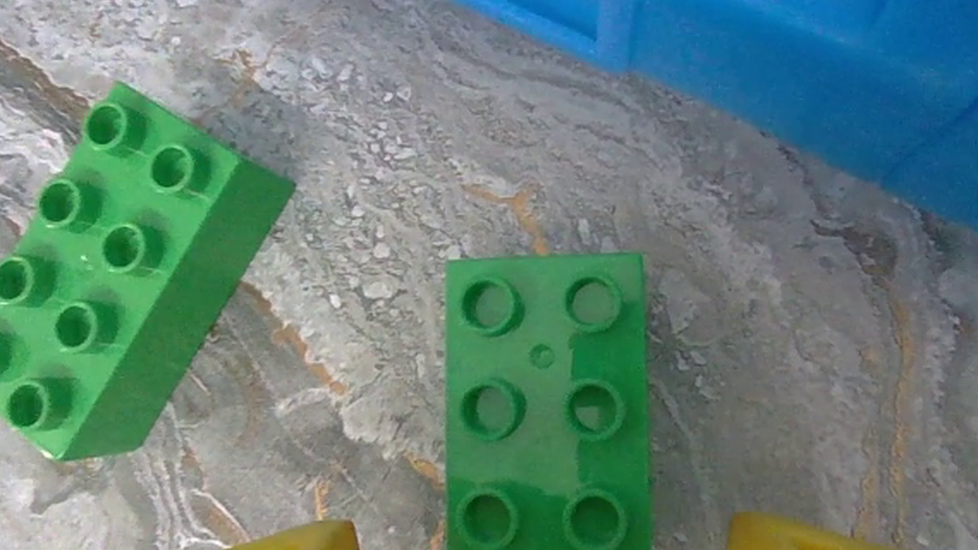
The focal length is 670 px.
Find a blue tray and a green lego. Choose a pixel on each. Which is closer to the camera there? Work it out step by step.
Blue tray: at (906, 45), depth ≈ 6.3 cm
Green lego: at (146, 231), depth ≈ 11.6 cm
Depths: 6.3 < 11.6
Closer to the camera: blue tray
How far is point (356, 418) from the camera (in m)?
0.13
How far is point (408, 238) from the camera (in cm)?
13.1
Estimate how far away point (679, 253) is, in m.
0.12
